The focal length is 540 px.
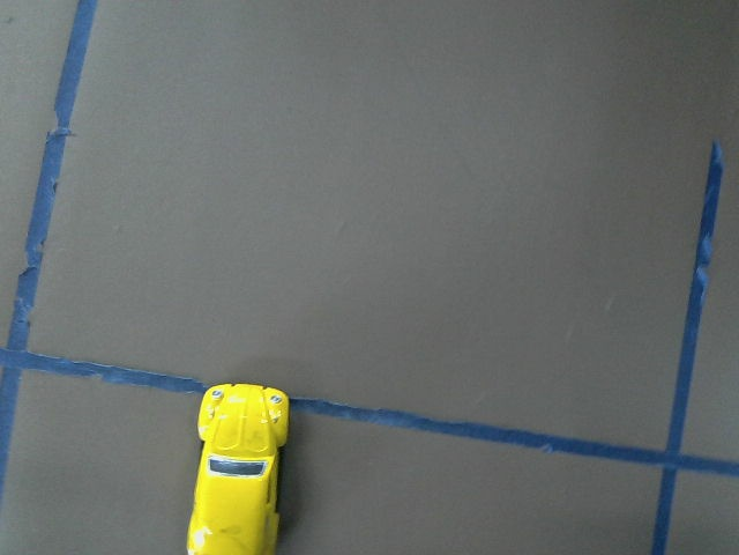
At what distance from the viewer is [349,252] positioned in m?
0.316

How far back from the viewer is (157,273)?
303mm

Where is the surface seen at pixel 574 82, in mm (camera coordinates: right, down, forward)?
(127, -123, 335)

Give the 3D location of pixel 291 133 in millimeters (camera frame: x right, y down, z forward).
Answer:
(-46, -86, 314)

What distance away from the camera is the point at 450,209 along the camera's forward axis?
12.74 inches

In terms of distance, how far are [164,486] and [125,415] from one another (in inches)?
1.78

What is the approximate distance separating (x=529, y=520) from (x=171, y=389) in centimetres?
22.6

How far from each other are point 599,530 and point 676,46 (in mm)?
309

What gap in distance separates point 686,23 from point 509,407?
0.890 feet

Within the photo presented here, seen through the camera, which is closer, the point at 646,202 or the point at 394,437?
the point at 394,437

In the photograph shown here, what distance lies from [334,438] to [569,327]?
158 mm

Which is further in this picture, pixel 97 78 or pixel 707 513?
pixel 707 513

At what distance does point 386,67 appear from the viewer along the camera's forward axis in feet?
1.054

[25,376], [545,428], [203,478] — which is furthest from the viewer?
[545,428]

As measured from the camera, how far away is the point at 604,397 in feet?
1.091

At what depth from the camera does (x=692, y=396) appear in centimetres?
34.0

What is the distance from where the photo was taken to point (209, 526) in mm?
264

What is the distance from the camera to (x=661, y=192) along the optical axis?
340 mm

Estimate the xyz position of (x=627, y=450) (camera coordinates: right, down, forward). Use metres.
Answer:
(0.160, 0.106, 0.334)

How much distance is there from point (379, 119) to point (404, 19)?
64mm

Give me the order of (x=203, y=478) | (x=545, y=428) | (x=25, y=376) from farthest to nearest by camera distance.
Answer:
(x=545, y=428)
(x=25, y=376)
(x=203, y=478)

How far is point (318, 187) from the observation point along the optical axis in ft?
1.032
